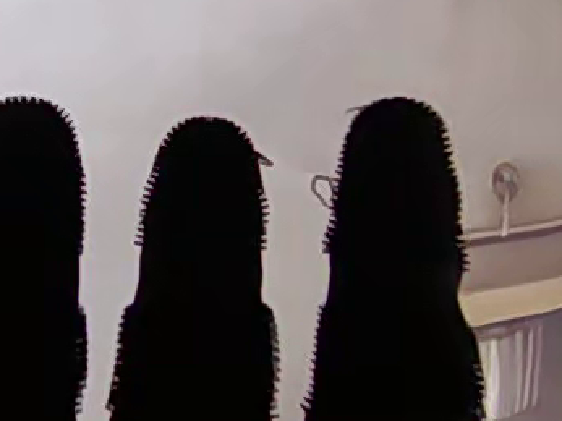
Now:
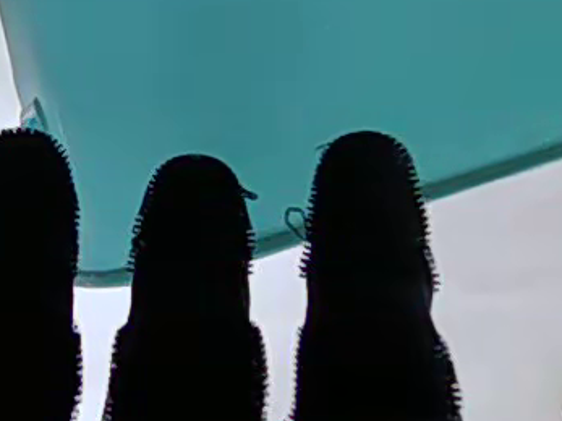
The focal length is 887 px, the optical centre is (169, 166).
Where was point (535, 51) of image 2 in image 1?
out of view
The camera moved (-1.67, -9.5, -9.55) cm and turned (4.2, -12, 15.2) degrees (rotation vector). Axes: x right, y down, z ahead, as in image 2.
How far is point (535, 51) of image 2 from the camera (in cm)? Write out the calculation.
Match in image 1: out of view, so can't triangulate
Estimated depth ≈ 23.0 cm
